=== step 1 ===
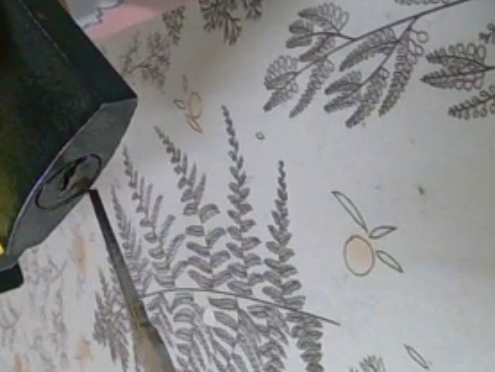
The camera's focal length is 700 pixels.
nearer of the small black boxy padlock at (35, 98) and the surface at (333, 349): small black boxy padlock at (35, 98)
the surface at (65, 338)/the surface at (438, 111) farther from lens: surface at (65, 338)
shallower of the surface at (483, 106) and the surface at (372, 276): surface at (483, 106)
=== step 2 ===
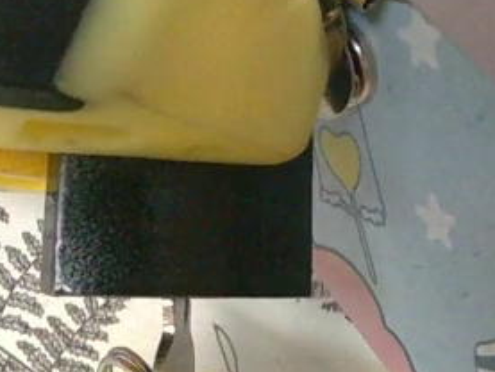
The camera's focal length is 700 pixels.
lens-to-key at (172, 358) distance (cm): 8.8
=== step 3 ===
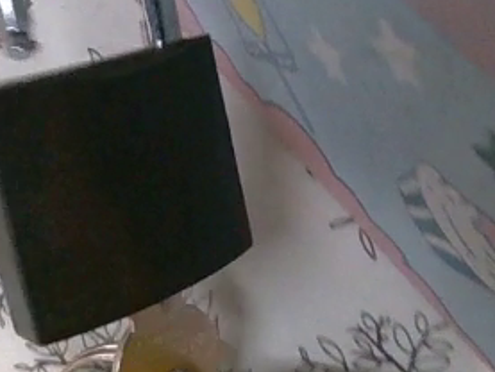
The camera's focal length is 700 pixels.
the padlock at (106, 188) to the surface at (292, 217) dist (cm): 4.2
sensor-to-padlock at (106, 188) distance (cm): 7.3
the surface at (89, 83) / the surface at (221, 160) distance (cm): 1.9
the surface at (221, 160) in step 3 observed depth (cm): 8.2
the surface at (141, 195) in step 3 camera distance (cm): 7.5
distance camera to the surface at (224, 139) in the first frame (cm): 17.9
